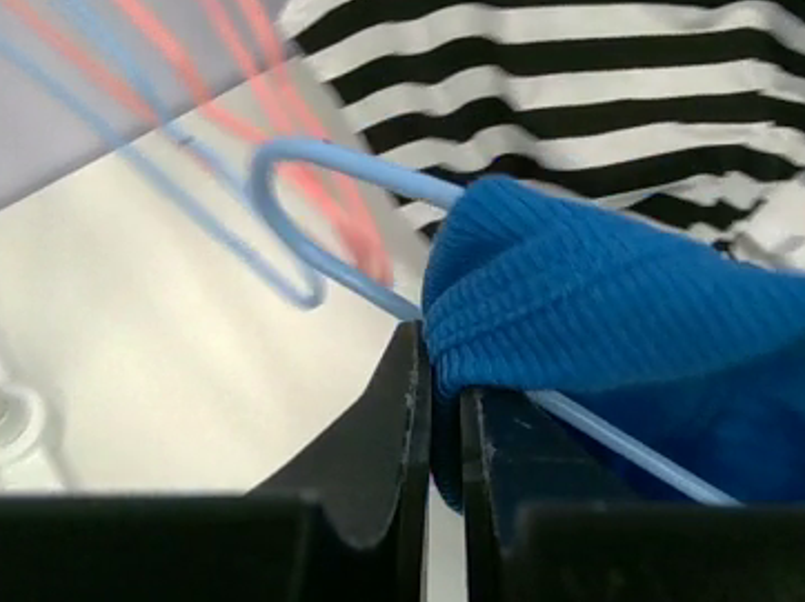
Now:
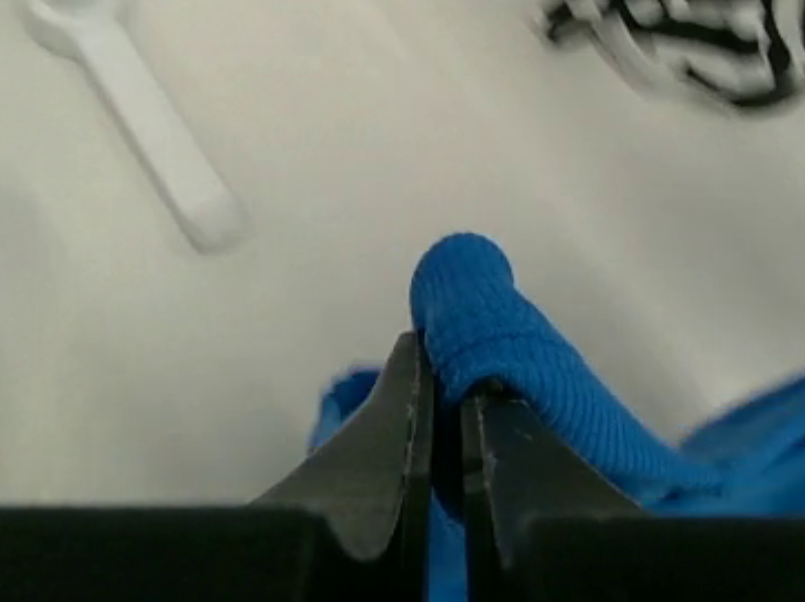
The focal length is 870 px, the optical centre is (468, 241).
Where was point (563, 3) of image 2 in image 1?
hidden
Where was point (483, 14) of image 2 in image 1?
hidden
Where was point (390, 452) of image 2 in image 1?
on the gripper
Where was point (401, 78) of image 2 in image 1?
hidden
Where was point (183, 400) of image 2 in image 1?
out of view
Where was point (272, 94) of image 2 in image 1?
hidden
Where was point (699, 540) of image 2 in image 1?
on the gripper
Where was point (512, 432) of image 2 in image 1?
on the gripper
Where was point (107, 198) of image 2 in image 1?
out of view
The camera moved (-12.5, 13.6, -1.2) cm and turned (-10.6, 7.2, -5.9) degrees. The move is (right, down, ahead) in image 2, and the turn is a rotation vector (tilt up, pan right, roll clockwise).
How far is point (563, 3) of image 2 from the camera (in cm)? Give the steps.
Same point in image 1: hidden, so can't triangulate
Estimated depth ≈ 59.1 cm
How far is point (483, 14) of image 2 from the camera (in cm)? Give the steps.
Same point in image 1: hidden, so can't triangulate
Estimated depth ≈ 59.6 cm
